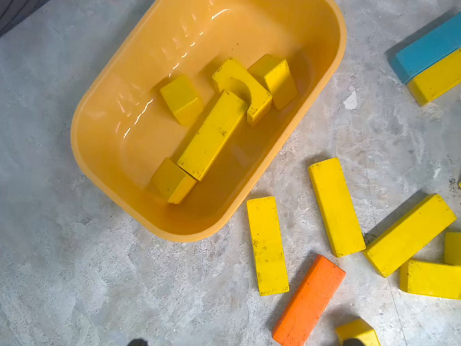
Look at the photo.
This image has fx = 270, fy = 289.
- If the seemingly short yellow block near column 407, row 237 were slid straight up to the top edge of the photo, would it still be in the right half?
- Yes
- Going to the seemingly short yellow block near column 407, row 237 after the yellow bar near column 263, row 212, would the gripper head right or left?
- Right
